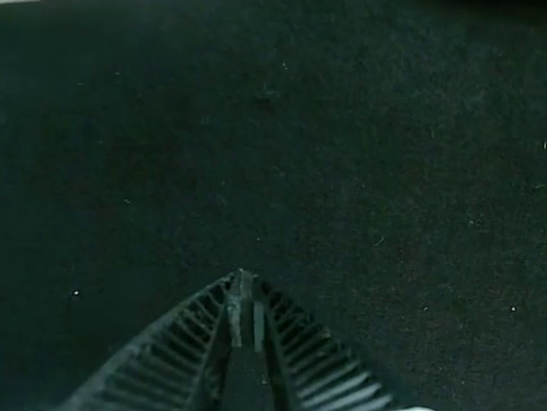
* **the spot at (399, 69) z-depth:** 17 centimeters
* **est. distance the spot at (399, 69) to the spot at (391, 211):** 5 centimeters
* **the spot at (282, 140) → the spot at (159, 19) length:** 6 centimeters
